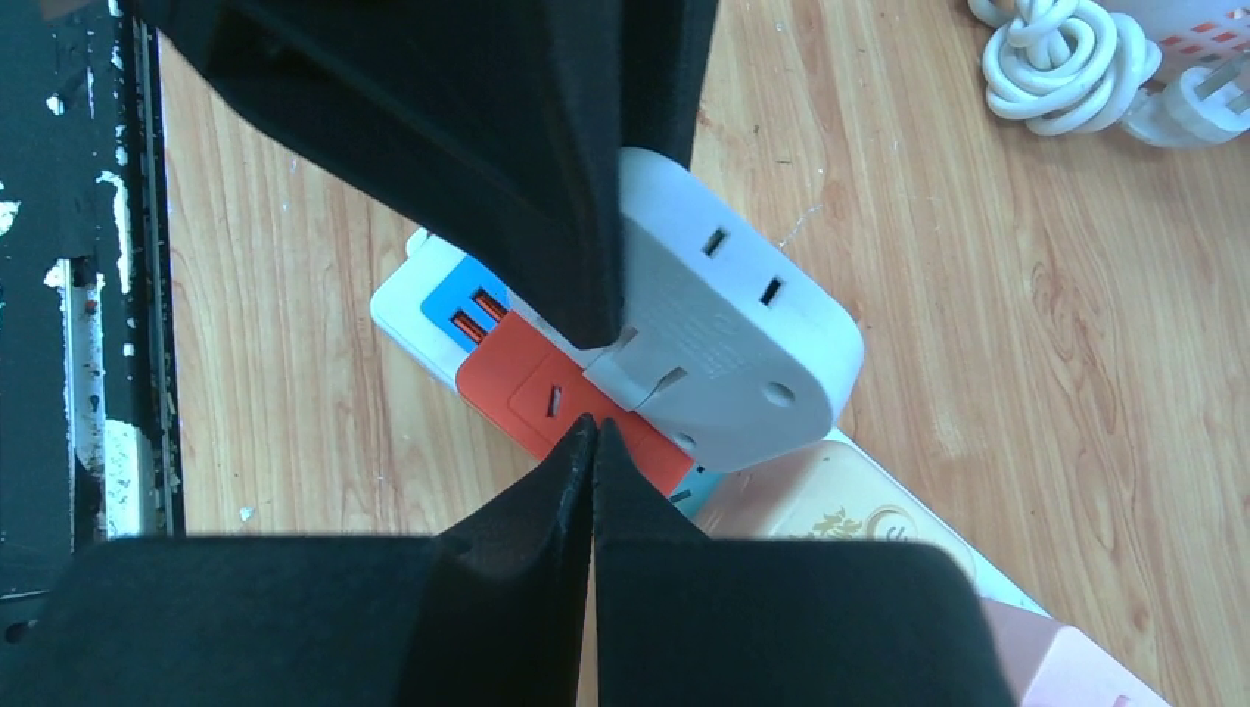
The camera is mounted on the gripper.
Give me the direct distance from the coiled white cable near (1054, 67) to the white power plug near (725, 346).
273 mm
